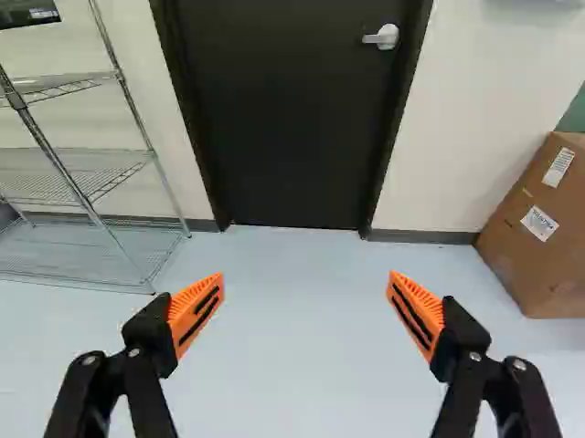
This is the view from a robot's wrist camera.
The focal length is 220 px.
Report the depth value at the shelving located at (87, 251).
Roughly 122.8 centimetres.
What's the range from the camera to the spot at pixel (466, 245)?
I'd estimate 133.6 centimetres.
is the spot at pixel (383, 80) nearer to camera compared to the spot at pixel (234, 127)
True or false?
true
Which sits in front relative to the camera, the spot at pixel (297, 165) or the spot at pixel (345, 44)?
That's the spot at pixel (345, 44).
Can you tell if the spot at pixel (170, 84) is more than 200 centimetres away from the camera? True or false?
false
Find the depth of the spot at pixel (508, 254).
Looks like 109.7 centimetres.
Roughly how far is the spot at pixel (297, 165) from the shelving located at (87, 251) in the actual scene?
Best guess: 129.4 centimetres.
